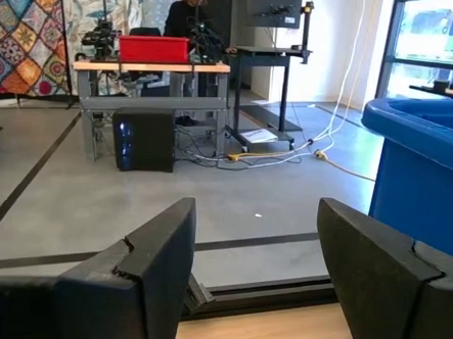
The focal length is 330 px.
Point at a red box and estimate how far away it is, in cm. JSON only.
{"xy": [143, 49], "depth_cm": 261.6}
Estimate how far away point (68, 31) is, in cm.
453.7
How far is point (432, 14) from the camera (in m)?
4.41
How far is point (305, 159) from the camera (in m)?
3.24
